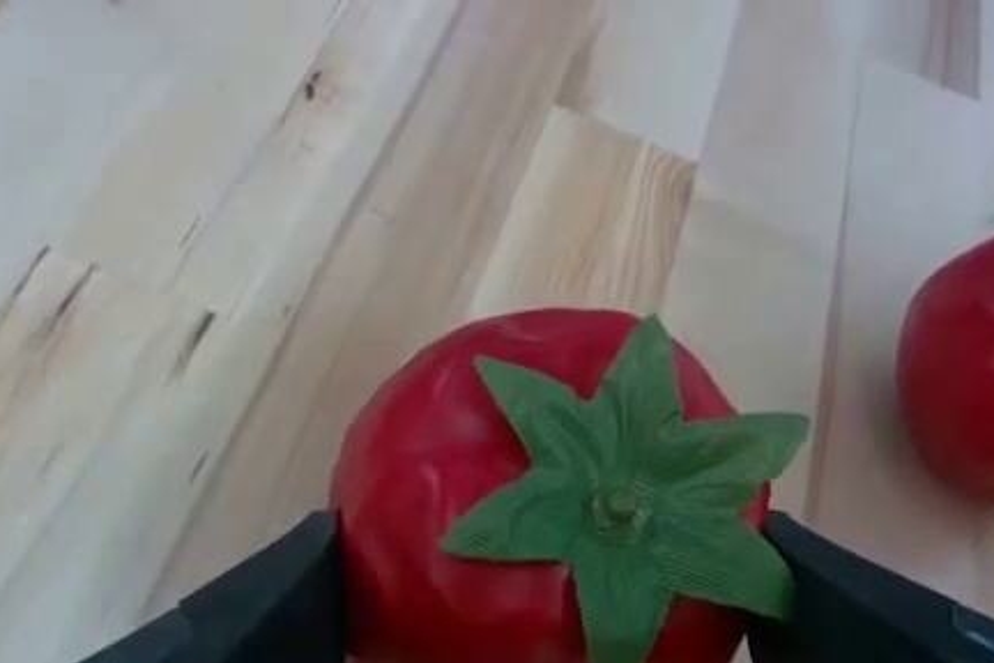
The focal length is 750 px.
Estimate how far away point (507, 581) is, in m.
0.085
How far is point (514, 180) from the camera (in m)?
0.189
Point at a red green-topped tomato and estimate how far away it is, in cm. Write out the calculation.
Position in the image: (537, 542)
Edge pixels: (343, 538), (762, 538)
Apparent span = 762 - 343 = 419 px
Real span ≈ 5.2 cm
Distance from the camera = focal length · real span / apparent span = 750 · 5.2 / 419 = 9.3 cm
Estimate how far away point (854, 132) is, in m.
0.226
